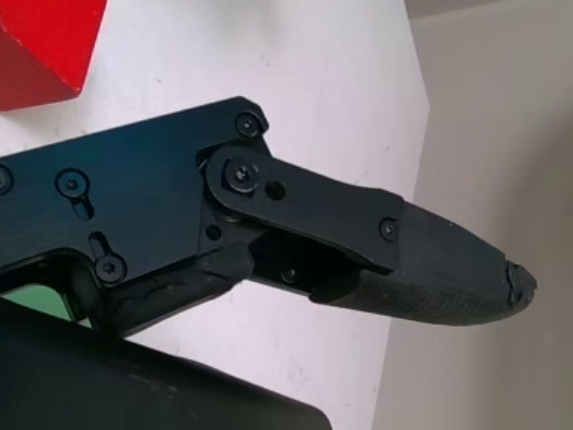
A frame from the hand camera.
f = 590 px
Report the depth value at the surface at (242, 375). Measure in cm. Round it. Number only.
42
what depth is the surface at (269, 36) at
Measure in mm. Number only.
494
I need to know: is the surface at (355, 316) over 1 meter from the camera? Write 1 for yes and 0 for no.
0
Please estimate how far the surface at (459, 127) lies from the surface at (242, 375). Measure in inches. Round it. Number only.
41
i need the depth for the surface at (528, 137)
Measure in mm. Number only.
1216
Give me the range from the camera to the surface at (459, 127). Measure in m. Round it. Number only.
1.32
